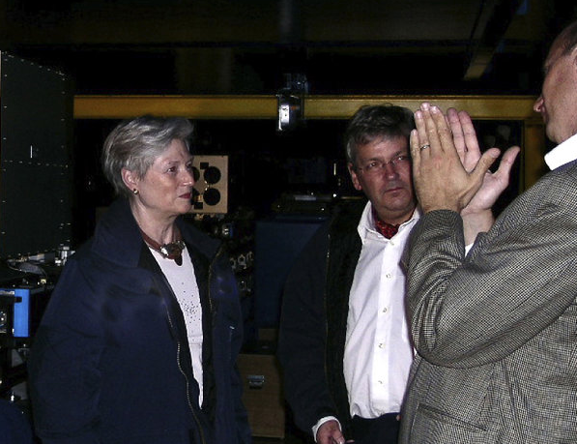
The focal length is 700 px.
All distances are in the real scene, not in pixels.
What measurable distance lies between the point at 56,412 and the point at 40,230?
0.97 m

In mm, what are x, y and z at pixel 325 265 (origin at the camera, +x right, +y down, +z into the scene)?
(127, 151, 2425)

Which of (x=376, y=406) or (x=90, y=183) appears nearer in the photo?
(x=376, y=406)

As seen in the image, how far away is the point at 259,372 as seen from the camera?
563cm

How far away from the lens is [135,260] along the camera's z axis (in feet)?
7.48

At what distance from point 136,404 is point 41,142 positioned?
1.22m

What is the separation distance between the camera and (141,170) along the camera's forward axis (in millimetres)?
2535

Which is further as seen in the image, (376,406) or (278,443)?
(278,443)

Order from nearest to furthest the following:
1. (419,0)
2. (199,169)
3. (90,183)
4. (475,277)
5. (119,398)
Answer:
(475,277) → (119,398) → (419,0) → (199,169) → (90,183)

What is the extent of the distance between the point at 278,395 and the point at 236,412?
317 cm

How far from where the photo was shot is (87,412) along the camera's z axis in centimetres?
215

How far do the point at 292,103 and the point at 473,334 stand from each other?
572cm

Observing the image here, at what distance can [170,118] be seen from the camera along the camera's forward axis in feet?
8.60

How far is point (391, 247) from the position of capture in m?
2.32

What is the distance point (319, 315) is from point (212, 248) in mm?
471

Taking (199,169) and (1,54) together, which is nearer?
(1,54)

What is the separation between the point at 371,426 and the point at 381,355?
8.6 inches

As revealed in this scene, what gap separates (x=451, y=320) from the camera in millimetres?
1185

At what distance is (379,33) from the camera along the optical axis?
16.5 ft

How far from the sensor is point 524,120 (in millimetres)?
7464

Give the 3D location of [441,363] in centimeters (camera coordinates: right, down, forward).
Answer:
(28, 26, 126)

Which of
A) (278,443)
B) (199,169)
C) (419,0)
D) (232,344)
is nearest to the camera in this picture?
(232,344)

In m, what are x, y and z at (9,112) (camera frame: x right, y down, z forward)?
(-1.01, -0.40, 2.58)
